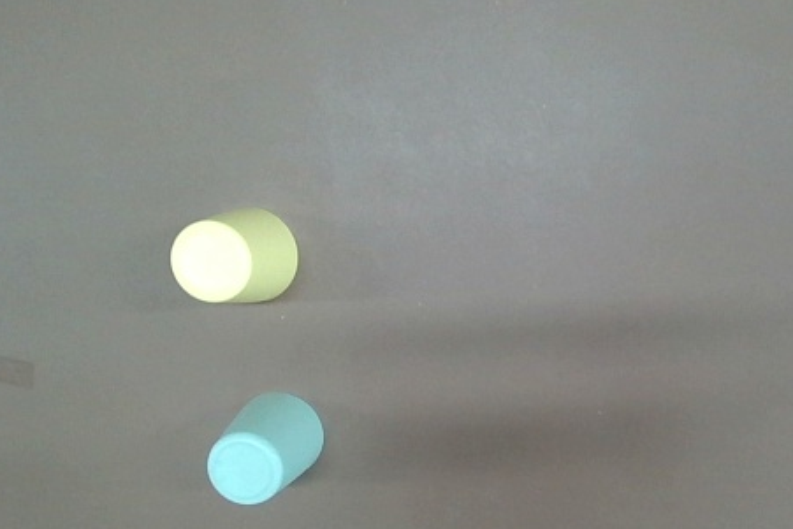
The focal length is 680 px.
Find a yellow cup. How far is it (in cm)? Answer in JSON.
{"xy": [232, 257], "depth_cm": 46.6}
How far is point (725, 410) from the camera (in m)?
0.56
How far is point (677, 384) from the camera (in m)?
0.56
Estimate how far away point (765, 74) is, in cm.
51.3
